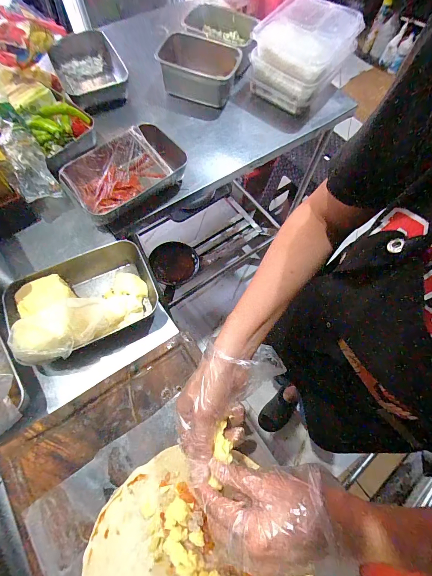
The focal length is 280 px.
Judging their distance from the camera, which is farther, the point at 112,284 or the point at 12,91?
the point at 12,91

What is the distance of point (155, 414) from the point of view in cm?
37.8

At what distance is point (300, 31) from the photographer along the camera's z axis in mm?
652

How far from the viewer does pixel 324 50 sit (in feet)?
2.083

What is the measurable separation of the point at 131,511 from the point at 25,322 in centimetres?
28.3

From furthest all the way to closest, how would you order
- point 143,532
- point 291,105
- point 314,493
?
point 291,105 → point 143,532 → point 314,493

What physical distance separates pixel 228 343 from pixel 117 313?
0.732 ft

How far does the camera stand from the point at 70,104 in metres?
0.626

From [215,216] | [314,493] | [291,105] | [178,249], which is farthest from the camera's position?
[215,216]

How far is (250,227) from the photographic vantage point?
1.307 metres

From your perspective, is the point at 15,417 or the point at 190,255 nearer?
the point at 15,417

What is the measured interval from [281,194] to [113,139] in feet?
3.449

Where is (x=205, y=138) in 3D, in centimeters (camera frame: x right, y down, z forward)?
(-2.6, -35.7, 66.8)

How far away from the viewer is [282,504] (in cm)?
22.3

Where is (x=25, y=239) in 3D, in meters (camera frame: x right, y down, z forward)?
(-0.384, -0.098, 0.559)

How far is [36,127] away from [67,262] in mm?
330

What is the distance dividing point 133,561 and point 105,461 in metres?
0.113

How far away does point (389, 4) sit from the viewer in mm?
1893

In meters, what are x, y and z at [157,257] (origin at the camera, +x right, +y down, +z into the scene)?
(-0.243, -0.127, 1.156)

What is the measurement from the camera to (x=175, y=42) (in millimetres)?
699

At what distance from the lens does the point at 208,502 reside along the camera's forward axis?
240 mm
